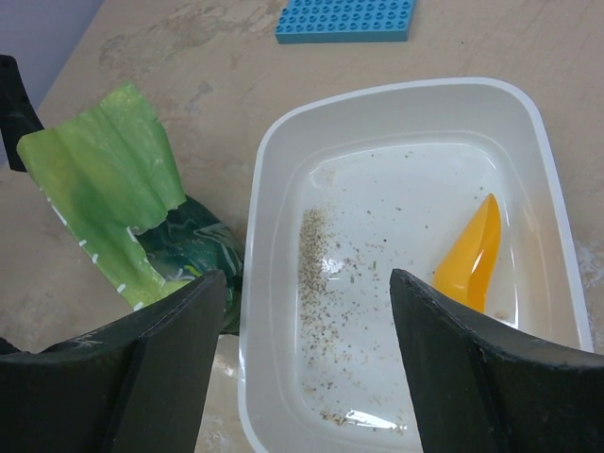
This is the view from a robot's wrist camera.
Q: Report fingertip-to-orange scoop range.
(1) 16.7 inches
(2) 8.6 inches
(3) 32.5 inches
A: (2)
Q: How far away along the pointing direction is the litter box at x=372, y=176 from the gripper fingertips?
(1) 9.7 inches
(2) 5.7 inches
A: (1)
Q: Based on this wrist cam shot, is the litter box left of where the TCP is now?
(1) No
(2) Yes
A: (1)
